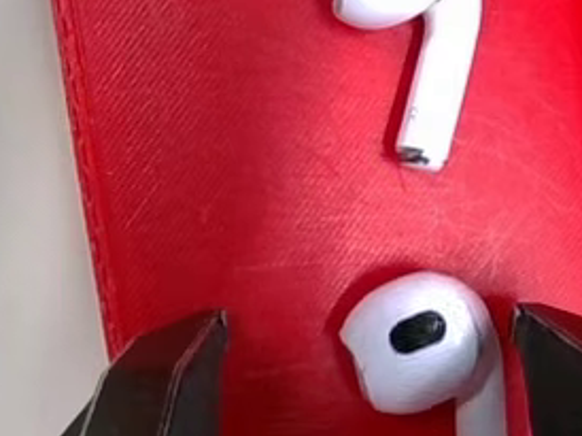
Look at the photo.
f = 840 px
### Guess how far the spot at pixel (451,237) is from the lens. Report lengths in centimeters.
The camera is 10.7 centimeters from the spot at pixel (451,237).

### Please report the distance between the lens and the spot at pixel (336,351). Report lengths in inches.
Depth: 4.2 inches.

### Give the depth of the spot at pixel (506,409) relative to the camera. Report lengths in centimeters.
10.6 centimeters.

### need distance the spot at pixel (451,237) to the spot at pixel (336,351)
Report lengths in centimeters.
They're about 2.1 centimeters apart.

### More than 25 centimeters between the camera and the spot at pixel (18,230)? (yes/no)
No

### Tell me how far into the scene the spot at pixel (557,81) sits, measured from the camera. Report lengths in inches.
Its depth is about 4.2 inches.

